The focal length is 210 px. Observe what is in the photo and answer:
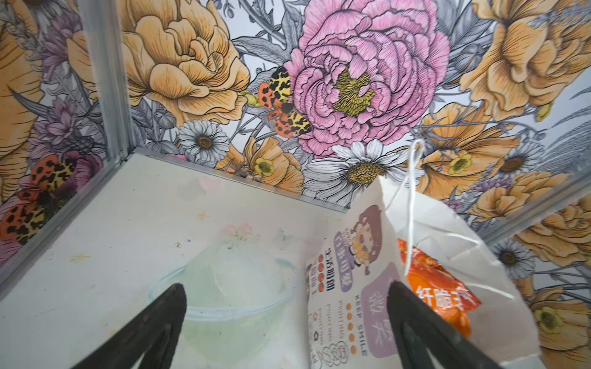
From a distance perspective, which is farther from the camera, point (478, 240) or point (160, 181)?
point (160, 181)

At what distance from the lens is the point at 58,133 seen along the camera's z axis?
14.18 inches

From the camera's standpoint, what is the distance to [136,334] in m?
0.067

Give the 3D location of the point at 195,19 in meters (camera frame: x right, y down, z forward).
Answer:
(-0.170, -0.272, 0.380)

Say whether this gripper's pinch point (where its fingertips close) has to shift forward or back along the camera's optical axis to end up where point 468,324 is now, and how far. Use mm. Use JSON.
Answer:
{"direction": "forward", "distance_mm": 126}

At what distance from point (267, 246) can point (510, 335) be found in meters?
0.377

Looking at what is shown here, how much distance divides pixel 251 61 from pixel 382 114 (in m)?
0.315

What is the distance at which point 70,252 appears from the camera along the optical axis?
1.093 ft

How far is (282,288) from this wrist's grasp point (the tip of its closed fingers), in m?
0.358

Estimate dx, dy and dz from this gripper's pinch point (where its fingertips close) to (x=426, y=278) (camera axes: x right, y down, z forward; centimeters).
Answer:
(15.1, 5.1, 13.1)

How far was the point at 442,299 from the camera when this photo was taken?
214 mm

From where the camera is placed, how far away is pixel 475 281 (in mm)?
268

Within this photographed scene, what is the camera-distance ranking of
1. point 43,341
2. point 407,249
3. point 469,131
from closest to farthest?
point 407,249 < point 43,341 < point 469,131

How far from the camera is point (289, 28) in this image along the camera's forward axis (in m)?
0.388

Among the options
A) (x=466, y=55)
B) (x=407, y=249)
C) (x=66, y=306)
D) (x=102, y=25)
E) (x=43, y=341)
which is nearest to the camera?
(x=407, y=249)

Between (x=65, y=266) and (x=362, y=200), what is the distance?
46.8cm

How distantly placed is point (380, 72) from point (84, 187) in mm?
675

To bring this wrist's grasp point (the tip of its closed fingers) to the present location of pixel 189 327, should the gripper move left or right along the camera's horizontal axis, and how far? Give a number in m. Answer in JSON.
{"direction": "left", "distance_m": 0.153}

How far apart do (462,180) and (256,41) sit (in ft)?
2.166

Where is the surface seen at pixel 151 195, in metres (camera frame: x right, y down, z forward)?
(-0.296, 0.036, 0.451)

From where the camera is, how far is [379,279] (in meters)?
0.241

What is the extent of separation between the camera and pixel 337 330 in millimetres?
284

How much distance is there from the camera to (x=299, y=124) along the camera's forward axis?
1.652 ft

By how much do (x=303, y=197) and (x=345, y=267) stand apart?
0.340 meters

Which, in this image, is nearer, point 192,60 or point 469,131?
point 192,60

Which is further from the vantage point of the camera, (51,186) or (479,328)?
(51,186)

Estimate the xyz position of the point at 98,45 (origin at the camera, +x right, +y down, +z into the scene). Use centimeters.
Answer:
(-34.8, -22.7, 37.9)
